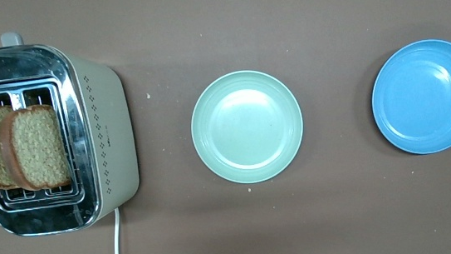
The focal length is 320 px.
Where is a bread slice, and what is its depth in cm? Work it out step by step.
Position in the image: (32, 150)
Opposite edges: (22, 109), (42, 189)
Apparent size = sqrt((42 - 22)^2 + (189 - 109)^2) = 82 px
Physical size: about 10.0 cm
Depth = focal length * physical size / apparent size = 320 * 10.0 / 82 = 39.0 cm
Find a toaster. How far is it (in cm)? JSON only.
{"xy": [23, 75], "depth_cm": 40.4}
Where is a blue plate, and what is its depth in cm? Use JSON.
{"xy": [428, 87], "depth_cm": 57.7}
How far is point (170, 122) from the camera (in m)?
0.595
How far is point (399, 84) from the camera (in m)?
0.576
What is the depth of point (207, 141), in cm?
59.1
